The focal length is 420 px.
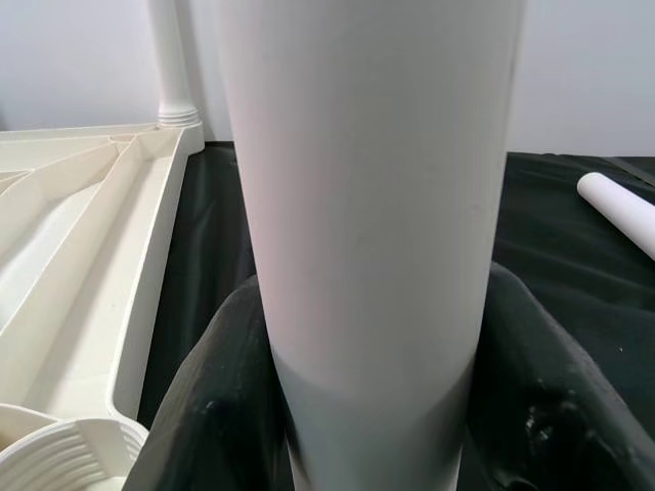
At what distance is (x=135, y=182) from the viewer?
415mm

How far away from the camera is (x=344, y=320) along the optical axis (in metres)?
0.055

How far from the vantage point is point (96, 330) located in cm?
21.8

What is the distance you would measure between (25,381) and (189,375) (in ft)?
0.577

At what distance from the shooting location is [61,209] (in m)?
0.371

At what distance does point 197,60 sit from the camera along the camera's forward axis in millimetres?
518

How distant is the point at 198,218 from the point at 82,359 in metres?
0.162

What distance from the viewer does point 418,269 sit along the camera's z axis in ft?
0.176

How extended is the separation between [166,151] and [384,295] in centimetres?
49.4

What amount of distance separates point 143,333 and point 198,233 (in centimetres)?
12.6

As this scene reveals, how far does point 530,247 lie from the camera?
12.56 inches

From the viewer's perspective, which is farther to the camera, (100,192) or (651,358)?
(100,192)

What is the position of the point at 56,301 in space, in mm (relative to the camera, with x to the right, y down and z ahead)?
(-154, 35, 234)

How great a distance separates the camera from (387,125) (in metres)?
0.054

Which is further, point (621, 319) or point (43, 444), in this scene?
point (621, 319)

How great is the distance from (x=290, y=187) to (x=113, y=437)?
0.125m

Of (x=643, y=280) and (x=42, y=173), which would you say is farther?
(x=42, y=173)

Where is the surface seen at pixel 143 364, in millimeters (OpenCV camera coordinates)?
(-86, 58, 192)

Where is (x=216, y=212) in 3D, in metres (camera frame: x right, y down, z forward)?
(-0.096, -0.024, 0.356)

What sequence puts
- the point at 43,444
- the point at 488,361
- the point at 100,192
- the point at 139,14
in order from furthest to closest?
1. the point at 139,14
2. the point at 100,192
3. the point at 43,444
4. the point at 488,361

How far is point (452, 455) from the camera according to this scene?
7.0 cm

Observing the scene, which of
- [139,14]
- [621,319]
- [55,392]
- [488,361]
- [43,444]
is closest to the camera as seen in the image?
[488,361]

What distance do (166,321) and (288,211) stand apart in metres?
0.194
